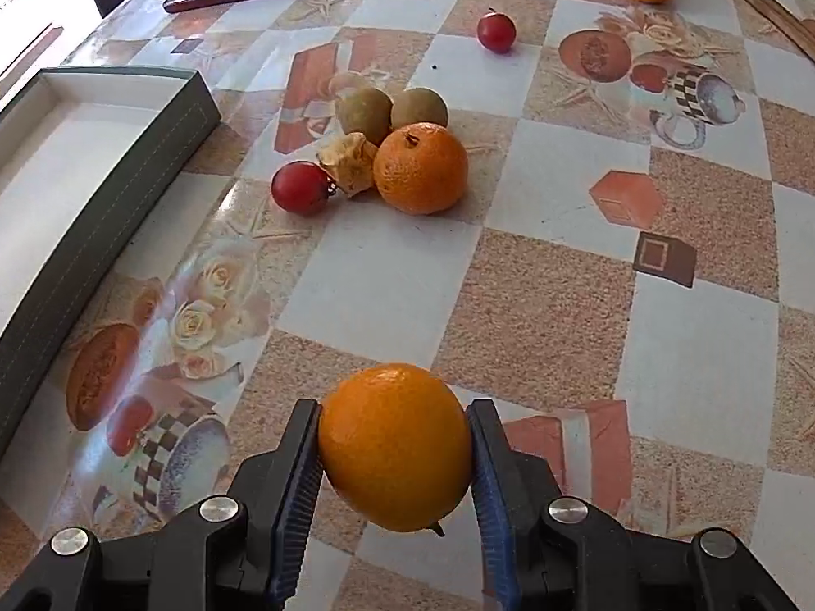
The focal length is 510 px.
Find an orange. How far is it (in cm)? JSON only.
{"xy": [391, 432], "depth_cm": 9.8}
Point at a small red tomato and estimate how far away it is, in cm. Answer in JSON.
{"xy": [300, 188], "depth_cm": 20.4}
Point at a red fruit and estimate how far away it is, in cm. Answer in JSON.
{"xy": [132, 413], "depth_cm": 18.4}
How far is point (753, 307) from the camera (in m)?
0.160
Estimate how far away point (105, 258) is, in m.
0.220
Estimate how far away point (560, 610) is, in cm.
6.2
